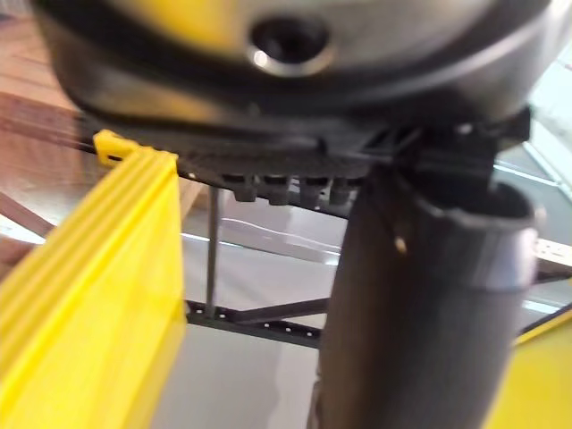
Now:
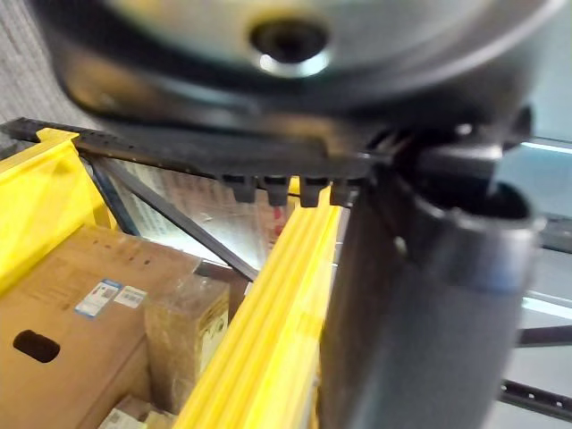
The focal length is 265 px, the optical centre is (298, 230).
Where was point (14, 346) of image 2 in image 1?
out of view
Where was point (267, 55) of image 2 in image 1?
moved
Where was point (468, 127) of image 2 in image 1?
on the gripper
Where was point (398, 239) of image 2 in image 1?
on the gripper
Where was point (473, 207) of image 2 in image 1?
on the gripper
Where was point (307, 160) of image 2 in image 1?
on the gripper
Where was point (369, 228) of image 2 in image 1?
on the gripper
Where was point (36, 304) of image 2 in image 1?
out of view
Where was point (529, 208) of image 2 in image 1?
on the gripper
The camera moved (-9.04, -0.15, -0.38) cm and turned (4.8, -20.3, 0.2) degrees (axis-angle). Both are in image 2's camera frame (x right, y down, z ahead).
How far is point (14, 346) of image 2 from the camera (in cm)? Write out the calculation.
In image 1: out of view, so can't triangulate
Depth ≈ 38.5 cm
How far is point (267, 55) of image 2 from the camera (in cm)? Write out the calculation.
In image 1: it moved, so can't triangulate
Depth ≈ 4.1 cm
